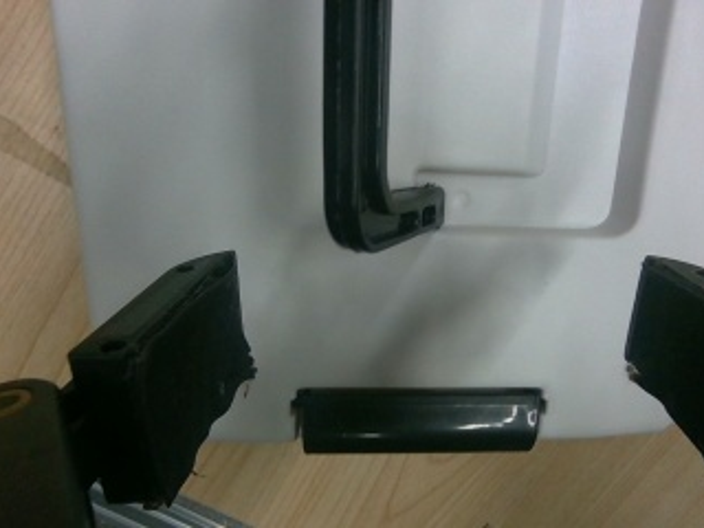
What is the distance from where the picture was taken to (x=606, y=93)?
116 millimetres

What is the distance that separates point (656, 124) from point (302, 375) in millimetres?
114

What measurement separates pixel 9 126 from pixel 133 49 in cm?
5.3

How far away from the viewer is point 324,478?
16.5 centimetres

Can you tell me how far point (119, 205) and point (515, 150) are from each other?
0.100 m

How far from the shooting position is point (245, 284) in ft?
0.419

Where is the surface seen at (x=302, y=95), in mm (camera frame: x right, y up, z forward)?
(-12, 40, 116)

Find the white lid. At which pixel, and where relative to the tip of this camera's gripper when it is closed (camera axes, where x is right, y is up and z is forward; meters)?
[199,133], offset (-0.056, 0.039, 0.006)

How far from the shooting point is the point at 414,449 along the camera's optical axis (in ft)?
0.442

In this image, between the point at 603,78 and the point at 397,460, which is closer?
the point at 603,78

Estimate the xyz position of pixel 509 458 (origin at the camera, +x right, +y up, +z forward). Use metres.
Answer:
(0.056, -0.069, 0.164)

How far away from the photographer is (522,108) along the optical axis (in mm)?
116

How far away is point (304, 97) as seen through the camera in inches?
4.57

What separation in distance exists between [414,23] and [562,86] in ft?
0.131

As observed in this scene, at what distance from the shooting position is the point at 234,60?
0.375 ft

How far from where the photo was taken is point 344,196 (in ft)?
0.257

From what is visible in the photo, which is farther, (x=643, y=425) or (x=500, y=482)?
(x=500, y=482)

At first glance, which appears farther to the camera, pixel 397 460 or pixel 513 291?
pixel 397 460
